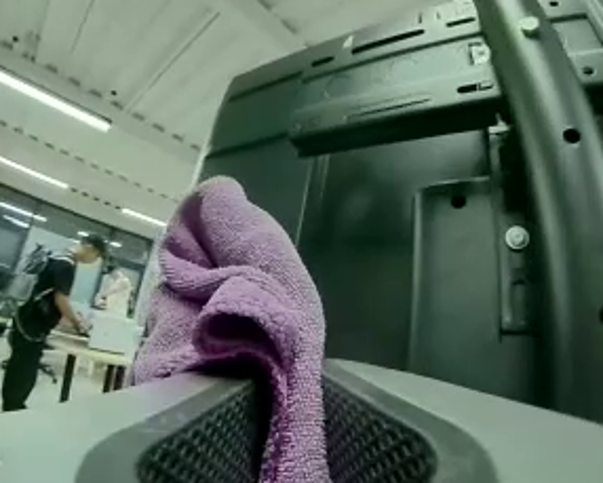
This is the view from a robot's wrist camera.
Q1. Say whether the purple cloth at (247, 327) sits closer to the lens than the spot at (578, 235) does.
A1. yes

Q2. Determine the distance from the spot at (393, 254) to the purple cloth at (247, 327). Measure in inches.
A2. 9.3

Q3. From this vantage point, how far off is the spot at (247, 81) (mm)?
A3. 581

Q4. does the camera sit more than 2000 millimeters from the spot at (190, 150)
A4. yes

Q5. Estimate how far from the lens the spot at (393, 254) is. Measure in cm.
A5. 30.2

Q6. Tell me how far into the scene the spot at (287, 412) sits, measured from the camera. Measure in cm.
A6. 9.2

